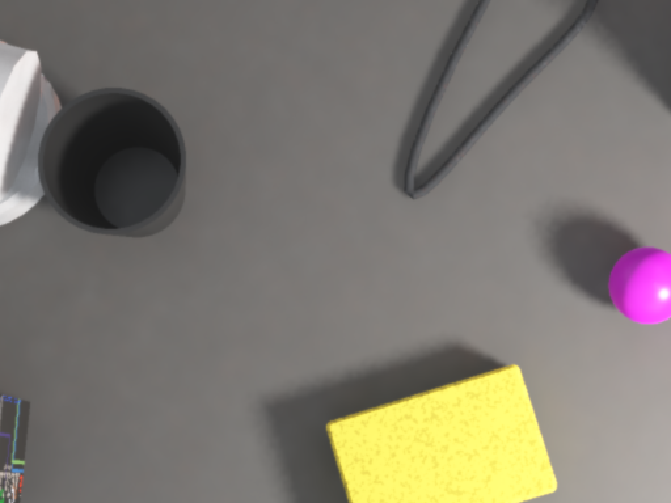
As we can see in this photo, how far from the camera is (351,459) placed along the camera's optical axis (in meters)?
1.01

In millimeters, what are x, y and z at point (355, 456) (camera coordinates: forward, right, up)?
(1010, 11, -113)

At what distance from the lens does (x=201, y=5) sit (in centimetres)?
107.4

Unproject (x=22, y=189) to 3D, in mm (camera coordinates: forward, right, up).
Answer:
(1029, -176, 35)

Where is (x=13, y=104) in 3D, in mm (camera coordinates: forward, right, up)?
(963, -170, 78)

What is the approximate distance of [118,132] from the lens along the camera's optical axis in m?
1.03

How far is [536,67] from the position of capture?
105.5cm

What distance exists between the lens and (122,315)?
1052mm

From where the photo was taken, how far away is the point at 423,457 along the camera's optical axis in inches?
39.69

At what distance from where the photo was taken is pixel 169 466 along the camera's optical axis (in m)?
1.04

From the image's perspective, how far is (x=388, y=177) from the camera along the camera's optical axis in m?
1.06

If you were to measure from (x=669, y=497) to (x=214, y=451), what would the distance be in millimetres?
258

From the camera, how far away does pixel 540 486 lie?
1.00 meters
